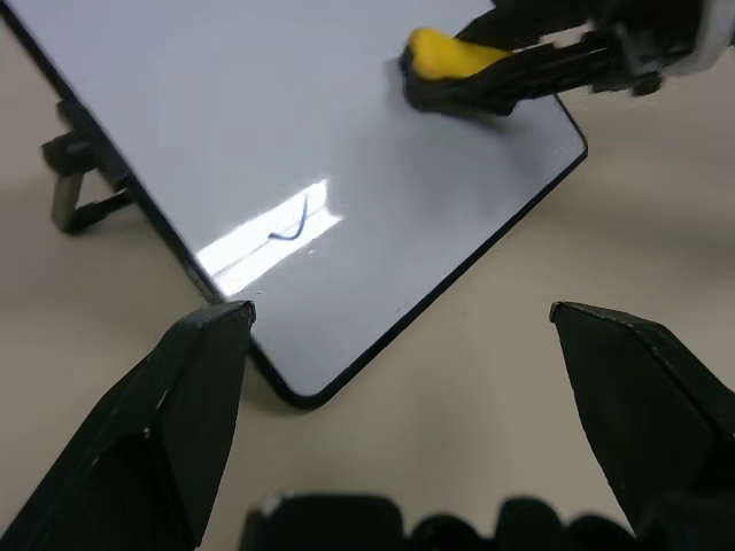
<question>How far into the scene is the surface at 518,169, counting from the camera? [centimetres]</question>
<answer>26.1cm.</answer>
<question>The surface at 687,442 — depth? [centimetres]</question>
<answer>I'd estimate 6.2cm.</answer>
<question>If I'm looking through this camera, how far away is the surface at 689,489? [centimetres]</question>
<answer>The camera is 6.2cm from the surface at 689,489.</answer>
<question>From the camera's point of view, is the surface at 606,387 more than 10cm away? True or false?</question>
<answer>False.</answer>
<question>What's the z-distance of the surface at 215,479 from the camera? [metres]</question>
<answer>Approximately 0.077m.</answer>
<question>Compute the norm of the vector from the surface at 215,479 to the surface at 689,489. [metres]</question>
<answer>They're about 0.073m apart.</answer>
